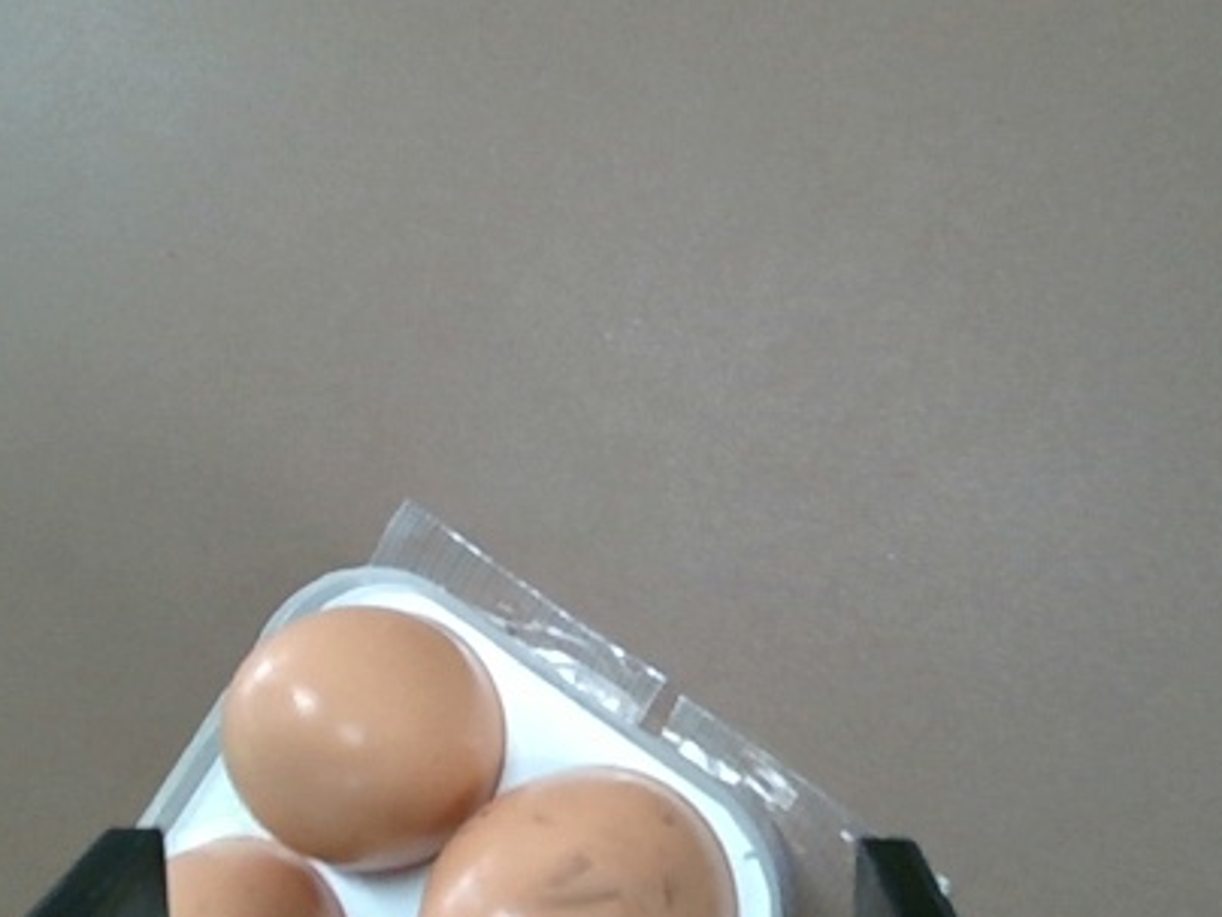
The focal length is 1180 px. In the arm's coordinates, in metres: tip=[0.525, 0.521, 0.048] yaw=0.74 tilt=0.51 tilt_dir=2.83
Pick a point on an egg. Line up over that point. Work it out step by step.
Egg: pixel (364, 715)
Where the gripper would land: (520, 860)
Gap right in the picture ≈ -0.024 m
Gap up in the picture ≈ 0.021 m
Picture right, in the arm's axes = (cos(yaw), sin(yaw)) = (cos(0.74), sin(0.74)) = (0.738, 0.674)
Picture up, in the arm's axes = (-sin(yaw), cos(yaw)) = (-0.674, 0.738)
Move = gap right * picture right + gap up * picture up = -0.024 * (0.738, 0.674) + 0.021 * (-0.674, 0.738) = (-0.032, -0.001) m
Goal = tip + move = (0.525, 0.521) + (-0.032, -0.001) = (0.493, 0.520) m
Distance to move = sqrt((-0.032)^2 + (-0.001)^2) = 0.032 m
Lined up before moving (within 0.02 m)? 0.032 >= 0.02, so no
